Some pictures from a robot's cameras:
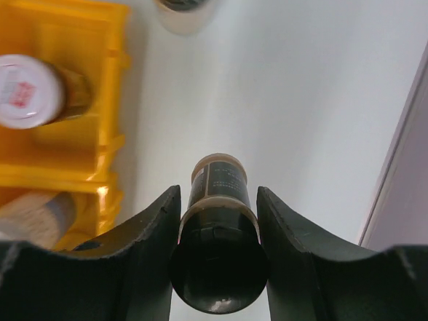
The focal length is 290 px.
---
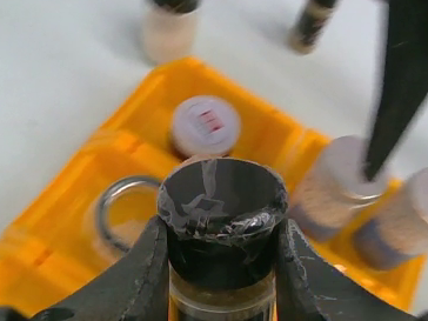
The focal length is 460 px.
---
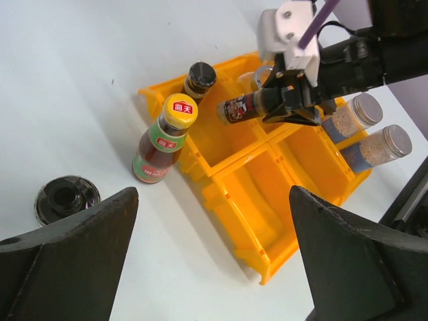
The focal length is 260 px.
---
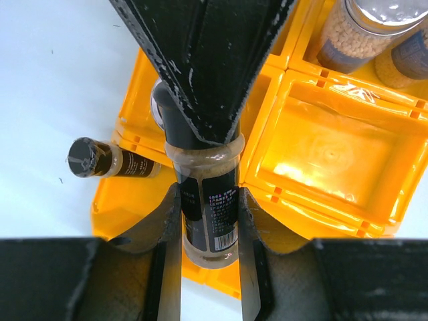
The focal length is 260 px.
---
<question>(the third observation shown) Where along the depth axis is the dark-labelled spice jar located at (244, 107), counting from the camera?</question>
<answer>approximately 36.9 cm</answer>
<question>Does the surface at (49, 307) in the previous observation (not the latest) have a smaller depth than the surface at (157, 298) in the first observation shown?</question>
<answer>yes</answer>
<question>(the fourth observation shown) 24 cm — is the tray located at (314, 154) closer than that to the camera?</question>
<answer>no</answer>
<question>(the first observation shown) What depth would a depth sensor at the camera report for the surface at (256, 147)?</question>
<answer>approximately 37.1 cm</answer>
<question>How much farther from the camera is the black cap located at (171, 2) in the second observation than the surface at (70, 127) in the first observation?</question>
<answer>13.7 cm</answer>
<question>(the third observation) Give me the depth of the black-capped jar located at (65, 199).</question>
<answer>approximately 22.7 cm</answer>
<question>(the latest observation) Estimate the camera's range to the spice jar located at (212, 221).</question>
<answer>approximately 14.0 cm</answer>
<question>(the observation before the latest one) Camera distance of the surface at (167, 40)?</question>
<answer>approximately 50.6 cm</answer>
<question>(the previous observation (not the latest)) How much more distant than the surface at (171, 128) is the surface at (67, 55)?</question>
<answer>approximately 15.9 cm</answer>
